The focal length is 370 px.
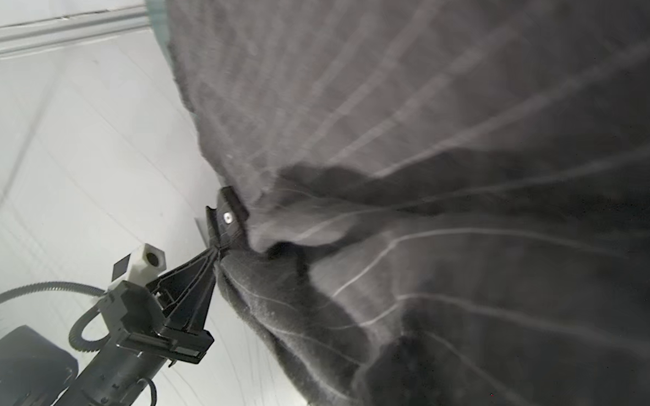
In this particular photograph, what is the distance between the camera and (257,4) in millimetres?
114

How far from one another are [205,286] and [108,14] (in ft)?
1.772

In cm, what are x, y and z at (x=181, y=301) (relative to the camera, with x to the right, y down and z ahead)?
(-14.4, 9.4, 43.8)

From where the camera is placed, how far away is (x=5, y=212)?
688 millimetres

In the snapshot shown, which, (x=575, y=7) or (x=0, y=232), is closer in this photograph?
(x=575, y=7)

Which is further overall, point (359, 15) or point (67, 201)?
point (67, 201)

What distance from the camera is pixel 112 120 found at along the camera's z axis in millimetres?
736

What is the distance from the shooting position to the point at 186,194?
763 mm

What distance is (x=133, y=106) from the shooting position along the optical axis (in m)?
0.745

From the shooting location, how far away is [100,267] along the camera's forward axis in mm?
727

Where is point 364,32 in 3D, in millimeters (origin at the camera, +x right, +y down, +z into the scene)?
(8, -33, 73)

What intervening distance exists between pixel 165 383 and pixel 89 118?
0.454 meters

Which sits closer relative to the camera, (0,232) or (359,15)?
(359,15)

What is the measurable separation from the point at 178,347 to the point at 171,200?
14.67 inches

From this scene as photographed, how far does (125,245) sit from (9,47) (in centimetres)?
34.9

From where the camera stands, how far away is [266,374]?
0.786 meters

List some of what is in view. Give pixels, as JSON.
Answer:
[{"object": "shirt", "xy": [483, 62]}]

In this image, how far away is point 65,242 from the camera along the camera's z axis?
27.90 inches
